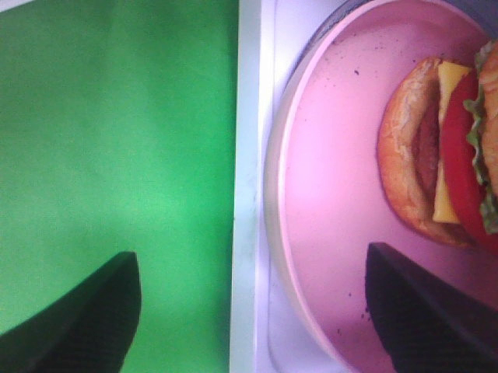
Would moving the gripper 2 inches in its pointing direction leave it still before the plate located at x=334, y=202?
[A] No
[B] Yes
B
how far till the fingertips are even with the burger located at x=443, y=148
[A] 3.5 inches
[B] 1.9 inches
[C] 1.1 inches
A
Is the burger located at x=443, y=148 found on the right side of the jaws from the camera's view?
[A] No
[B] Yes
B
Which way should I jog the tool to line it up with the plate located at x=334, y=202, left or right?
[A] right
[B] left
A
